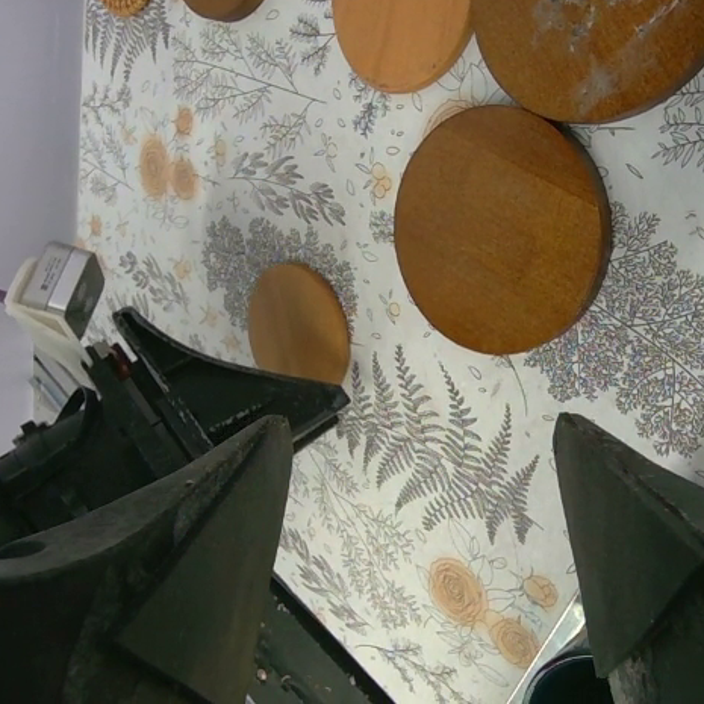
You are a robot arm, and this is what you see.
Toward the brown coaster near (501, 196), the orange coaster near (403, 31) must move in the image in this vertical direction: down.
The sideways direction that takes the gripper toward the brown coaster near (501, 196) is right.
